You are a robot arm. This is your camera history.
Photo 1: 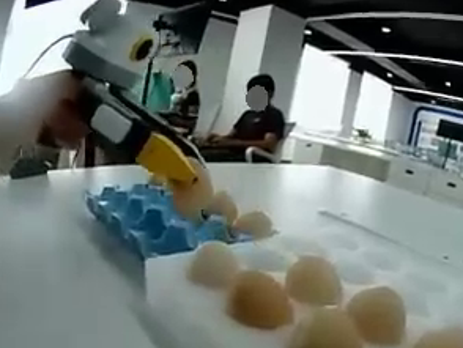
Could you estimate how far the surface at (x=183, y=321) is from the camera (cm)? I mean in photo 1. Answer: 19.0 cm
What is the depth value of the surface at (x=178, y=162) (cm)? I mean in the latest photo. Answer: 25.8 cm
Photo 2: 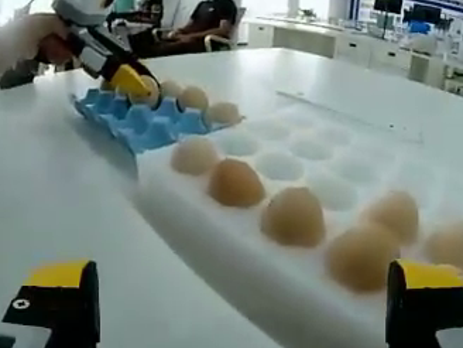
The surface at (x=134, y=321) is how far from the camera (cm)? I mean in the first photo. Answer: 21.9 cm
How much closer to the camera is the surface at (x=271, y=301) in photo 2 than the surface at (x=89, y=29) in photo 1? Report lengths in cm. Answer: 11.1 cm
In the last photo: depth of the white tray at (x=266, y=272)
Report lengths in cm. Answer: 16.8 cm
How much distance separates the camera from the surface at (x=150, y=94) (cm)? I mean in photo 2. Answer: 35.8 cm
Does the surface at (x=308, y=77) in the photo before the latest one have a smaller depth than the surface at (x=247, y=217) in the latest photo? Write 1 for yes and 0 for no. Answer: 0
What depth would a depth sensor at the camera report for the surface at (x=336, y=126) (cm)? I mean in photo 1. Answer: 625.3 cm
